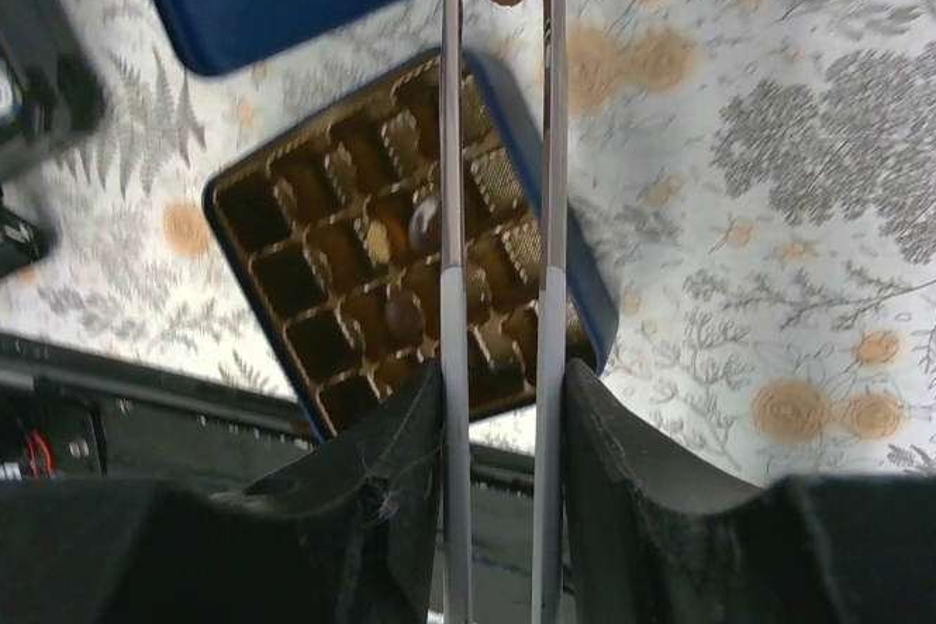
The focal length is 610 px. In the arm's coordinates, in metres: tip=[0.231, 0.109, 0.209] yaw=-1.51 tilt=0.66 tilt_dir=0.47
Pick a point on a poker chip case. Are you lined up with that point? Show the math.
Poker chip case: at (2, 88)
Where the gripper would land if it went straight down: (615, 227)
Offset right in the image ≈ -0.375 m
Offset up in the image ≈ 0.080 m
Image right, in the arm's axes = (cos(yaw), sin(yaw)) = (cos(-1.51), sin(-1.51)) = (0.061, -0.998)
Image up, in the arm's axes = (-sin(yaw), cos(yaw)) = (0.998, 0.061)
Move = offset right × image right + offset up × image up = -0.375 × (0.061, -0.998) + 0.080 × (0.998, 0.061) = (0.057, 0.379) m
Target = tip + move = (0.231, 0.109) + (0.057, 0.379) = (0.288, 0.488) m
Length of the move = √(0.057² + 0.379²) = 0.383 m
Lined up (within 0.02 m)? 0.383 ≥ 0.02, so no
